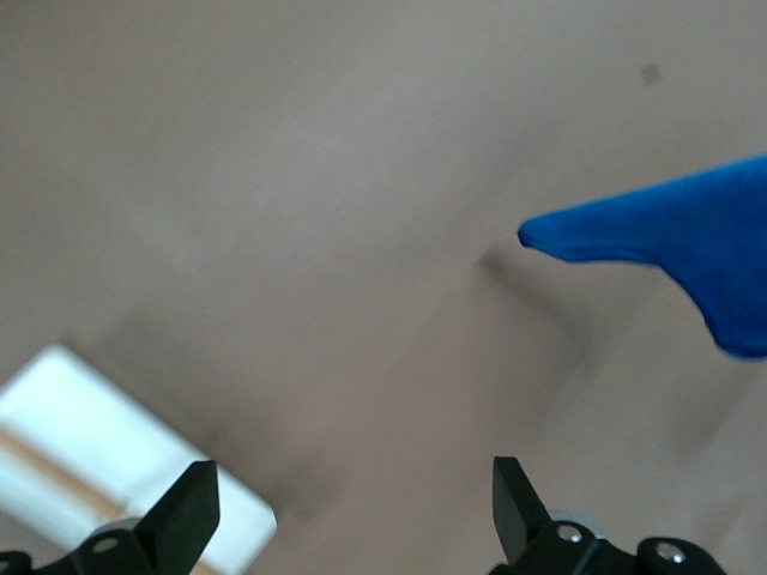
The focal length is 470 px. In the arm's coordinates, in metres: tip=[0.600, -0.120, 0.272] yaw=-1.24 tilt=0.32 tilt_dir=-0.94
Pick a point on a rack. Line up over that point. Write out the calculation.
Rack: pixel (72, 419)
Spot straight below the gripper: (286, 362)
Gap right in the picture ≈ -0.172 m
Gap up in the picture ≈ -0.035 m
Picture right, in the arm's axes = (cos(yaw), sin(yaw)) = (cos(-1.24), sin(-1.24)) = (0.325, -0.946)
Picture up, in the arm's axes = (-sin(yaw), cos(yaw)) = (0.946, 0.325)
Move = gap right * picture right + gap up * picture up = -0.172 * (0.325, -0.946) + (-0.035) * (0.946, 0.325) = (-0.089, 0.151) m
New position = tip + move = (0.600, -0.120) + (-0.089, 0.151) = (0.511, 0.031) m
Distance to move = sqrt((-0.089)^2 + 0.151^2) = 0.175 m
Lined up to begin with (within 0.02 m)? 0.175 >= 0.02, so no
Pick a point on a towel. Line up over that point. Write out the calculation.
Towel: pixel (683, 240)
Spot straight below the gripper: (286, 362)
Gap right in the picture ≈ 0.280 m
Gap up in the picture ≈ 0.097 m
Picture right, in the arm's axes = (cos(yaw), sin(yaw)) = (cos(-1.24), sin(-1.24)) = (0.325, -0.946)
Picture up, in the arm's axes = (-sin(yaw), cos(yaw)) = (0.946, 0.325)
Move = gap right * picture right + gap up * picture up = 0.280 * (0.325, -0.946) + 0.097 * (0.946, 0.325) = (0.183, -0.233) m
New position = tip + move = (0.600, -0.120) + (0.183, -0.233) = (0.783, -0.353) m
Distance to move = sqrt(0.183^2 + (-0.233)^2) = 0.296 m
Lined up to begin with (within 0.02 m)? 0.296 >= 0.02, so no
